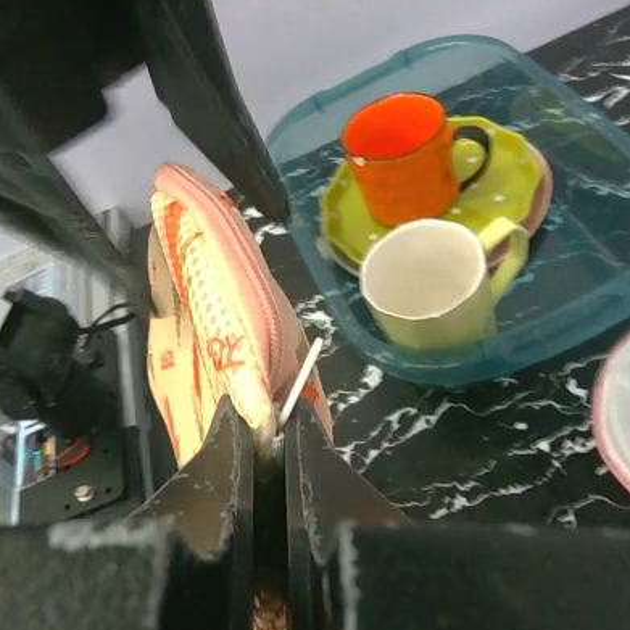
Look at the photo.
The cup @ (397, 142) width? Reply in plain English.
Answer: The estimated width of the cup @ (397, 142) is 10.5 cm.
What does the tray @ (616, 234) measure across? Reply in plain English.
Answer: Width-wise, the tray @ (616, 234) comes in at 25.2 cm.
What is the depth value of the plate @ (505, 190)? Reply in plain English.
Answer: From the lens, the plate @ (505, 190) is about 54.7 cm away.
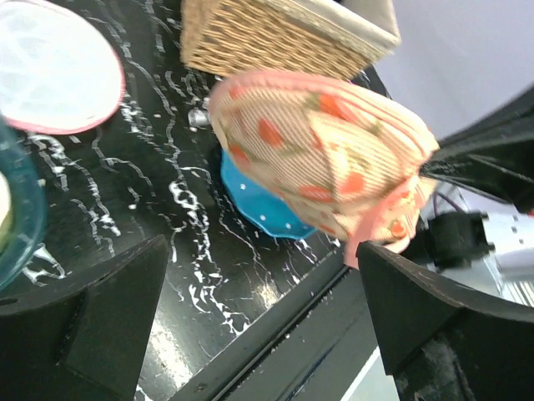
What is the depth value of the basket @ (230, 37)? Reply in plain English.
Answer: From the lens, the basket @ (230, 37) is about 41.9 cm away.
